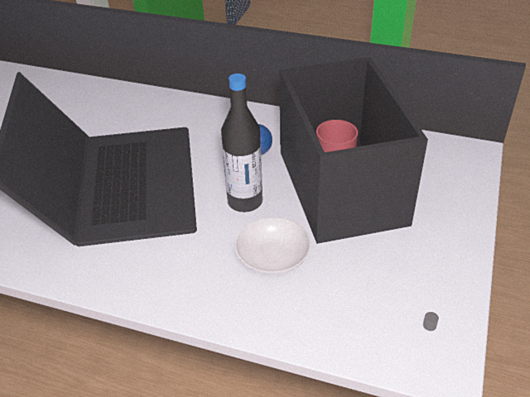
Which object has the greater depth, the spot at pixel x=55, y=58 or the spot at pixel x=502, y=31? The spot at pixel x=502, y=31.
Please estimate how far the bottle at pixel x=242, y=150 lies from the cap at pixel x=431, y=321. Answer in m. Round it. 0.5 metres.
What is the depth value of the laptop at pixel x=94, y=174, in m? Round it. 1.4 metres.
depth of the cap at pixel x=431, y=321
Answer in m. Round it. 1.1 metres.
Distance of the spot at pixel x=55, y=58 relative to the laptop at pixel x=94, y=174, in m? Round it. 0.6 metres.
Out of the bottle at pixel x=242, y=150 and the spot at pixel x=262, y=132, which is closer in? The bottle at pixel x=242, y=150.
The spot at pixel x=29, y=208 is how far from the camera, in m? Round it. 1.2 metres.
